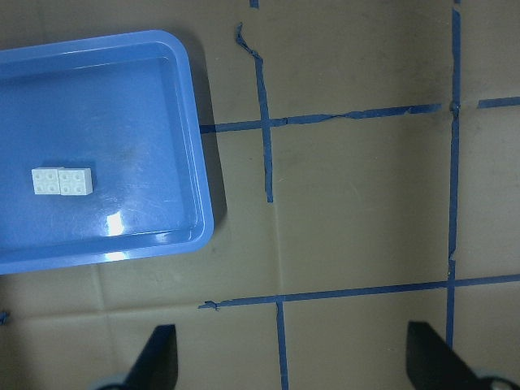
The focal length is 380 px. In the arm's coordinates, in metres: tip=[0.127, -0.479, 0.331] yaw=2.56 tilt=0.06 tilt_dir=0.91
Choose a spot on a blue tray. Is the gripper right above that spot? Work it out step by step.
Blue tray: at (103, 105)
Spot straight below the gripper: (273, 199)
Offset right in the picture ≈ -0.209 m
Offset up in the picture ≈ 0.123 m
Picture right, in the arm's axes = (cos(yaw), sin(yaw)) = (cos(2.56), sin(2.56)) = (-0.836, 0.549)
Picture up, in the arm's axes = (-sin(yaw), cos(yaw)) = (-0.549, -0.836)
Move = offset right · picture right + offset up · picture up = -0.209 · (-0.836, 0.549) + 0.123 · (-0.549, -0.836) = (0.107, -0.218) m
Goal = tip + move = (0.127, -0.479) + (0.107, -0.218) = (0.234, -0.697) m
Length of the move = √(0.107² + (-0.218)²) = 0.243 m
Lined up (within 0.02 m)? 0.243 ≥ 0.02, so no
